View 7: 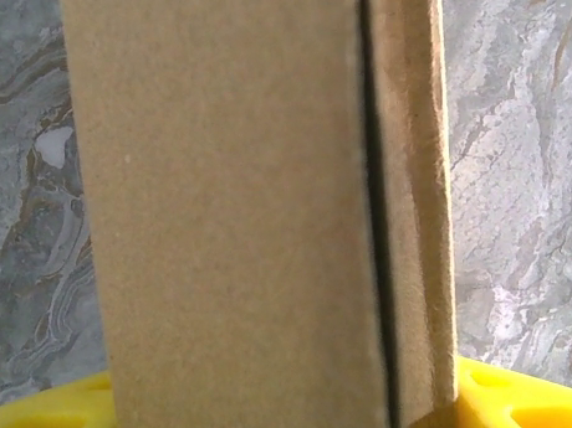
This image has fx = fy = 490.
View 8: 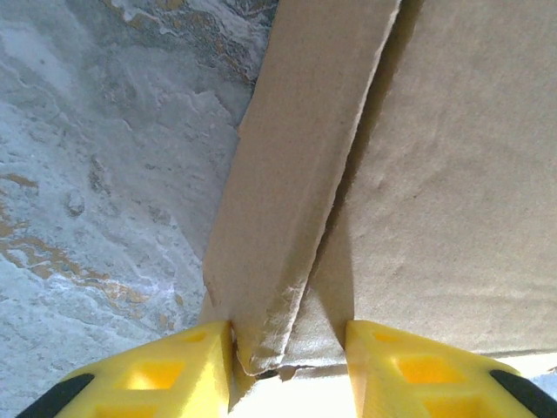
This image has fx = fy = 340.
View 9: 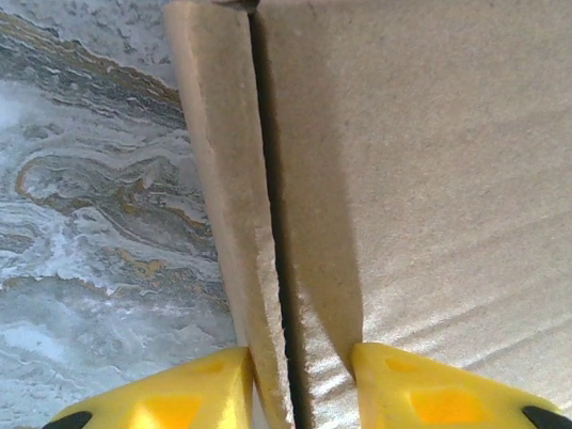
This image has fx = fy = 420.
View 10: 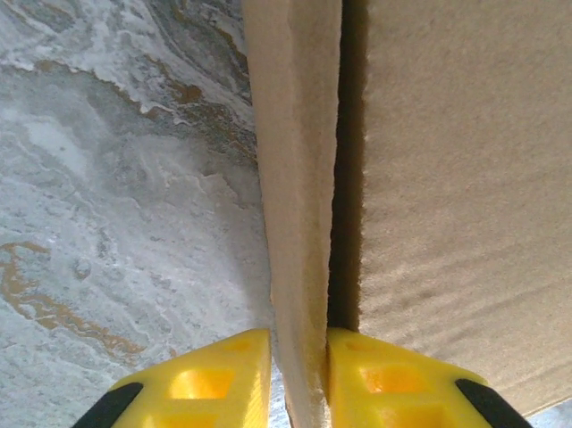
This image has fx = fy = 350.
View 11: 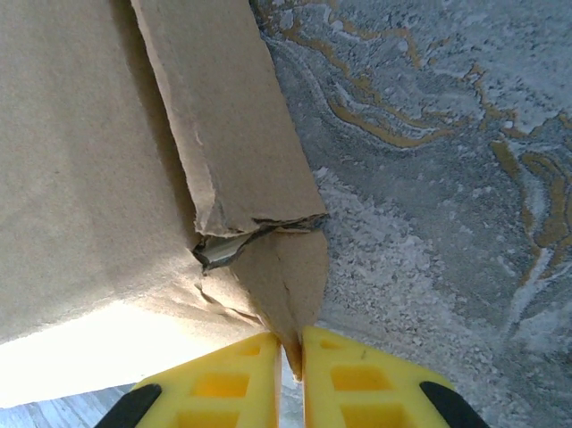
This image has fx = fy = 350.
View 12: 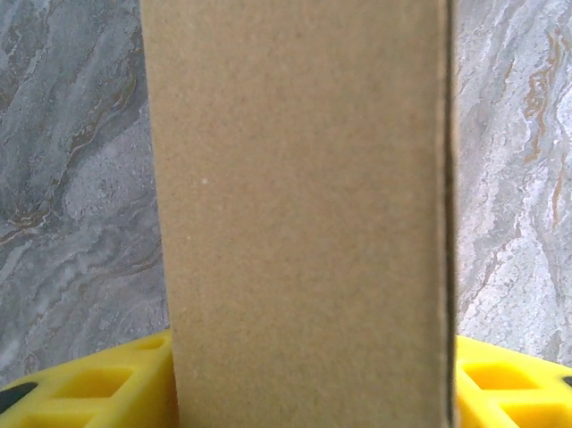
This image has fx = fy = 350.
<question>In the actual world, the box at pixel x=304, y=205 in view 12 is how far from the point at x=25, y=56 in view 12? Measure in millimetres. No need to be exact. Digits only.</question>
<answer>356</answer>
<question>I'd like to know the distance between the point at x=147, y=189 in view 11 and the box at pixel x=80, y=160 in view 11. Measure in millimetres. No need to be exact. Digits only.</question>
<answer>21</answer>
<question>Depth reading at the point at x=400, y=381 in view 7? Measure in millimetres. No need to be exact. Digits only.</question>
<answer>62</answer>
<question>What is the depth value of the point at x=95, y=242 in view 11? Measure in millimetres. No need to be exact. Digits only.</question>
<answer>81</answer>
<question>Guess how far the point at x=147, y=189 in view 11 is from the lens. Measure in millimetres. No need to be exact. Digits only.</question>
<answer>73</answer>
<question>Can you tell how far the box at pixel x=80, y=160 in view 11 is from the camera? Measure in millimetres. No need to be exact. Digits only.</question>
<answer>80</answer>
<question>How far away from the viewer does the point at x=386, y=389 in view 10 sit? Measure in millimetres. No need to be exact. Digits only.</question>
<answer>71</answer>
